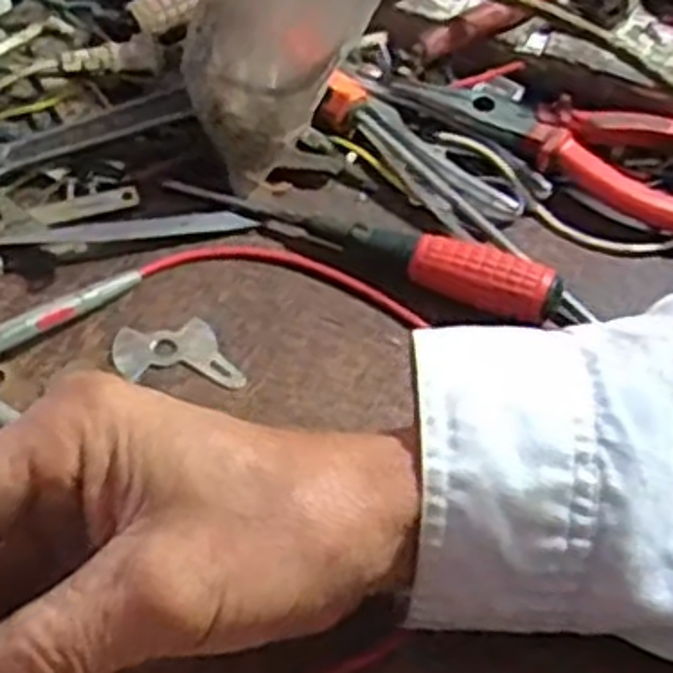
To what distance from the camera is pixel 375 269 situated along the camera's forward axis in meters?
0.431

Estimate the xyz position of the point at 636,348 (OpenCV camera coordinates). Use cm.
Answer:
(8.8, 0.3, 32.0)

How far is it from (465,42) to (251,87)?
107 mm

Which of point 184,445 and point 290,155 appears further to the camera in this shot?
point 290,155

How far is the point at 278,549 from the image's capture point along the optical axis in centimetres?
27.0

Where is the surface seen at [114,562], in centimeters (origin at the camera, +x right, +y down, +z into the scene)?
(-5.5, 5.6, 26.7)

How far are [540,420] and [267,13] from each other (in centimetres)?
23.6

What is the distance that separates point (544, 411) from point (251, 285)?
166 millimetres

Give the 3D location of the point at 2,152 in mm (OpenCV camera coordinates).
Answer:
(-139, -77, 454)

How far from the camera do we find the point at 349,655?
33.2 cm

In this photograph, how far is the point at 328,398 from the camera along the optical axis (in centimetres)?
40.1

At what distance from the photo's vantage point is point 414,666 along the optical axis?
332 mm

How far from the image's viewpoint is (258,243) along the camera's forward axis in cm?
44.5

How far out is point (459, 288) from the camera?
42.3cm

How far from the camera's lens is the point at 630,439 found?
298 millimetres

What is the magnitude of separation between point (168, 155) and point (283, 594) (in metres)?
0.244

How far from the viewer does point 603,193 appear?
462 mm

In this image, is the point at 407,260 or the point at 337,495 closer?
the point at 337,495

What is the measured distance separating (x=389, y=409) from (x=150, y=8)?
23.8 centimetres

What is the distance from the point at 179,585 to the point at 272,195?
240 mm
